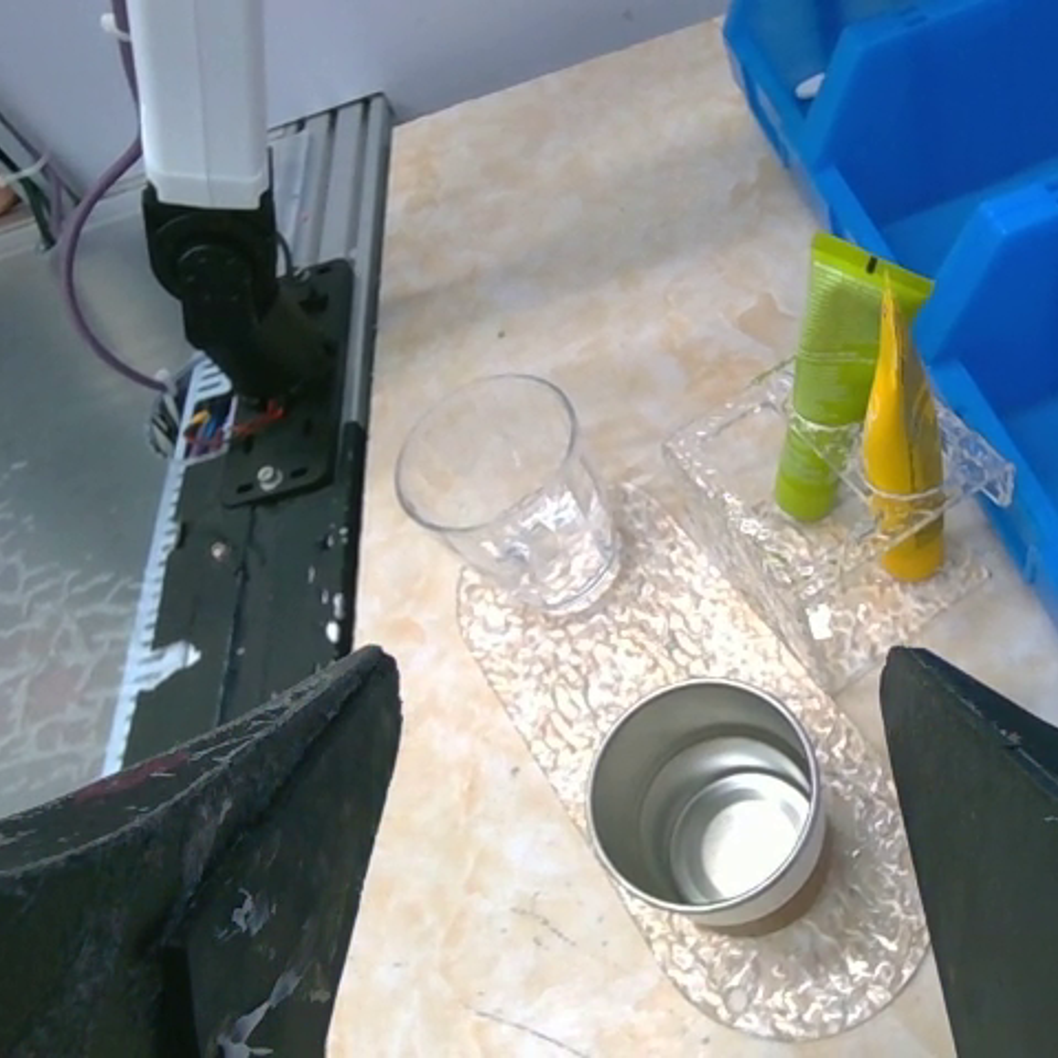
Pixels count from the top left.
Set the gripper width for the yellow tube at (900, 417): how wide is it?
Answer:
2.7 centimetres
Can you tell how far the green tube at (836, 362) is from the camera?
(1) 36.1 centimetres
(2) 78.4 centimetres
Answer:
1
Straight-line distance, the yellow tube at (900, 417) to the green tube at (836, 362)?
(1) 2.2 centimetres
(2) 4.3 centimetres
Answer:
2
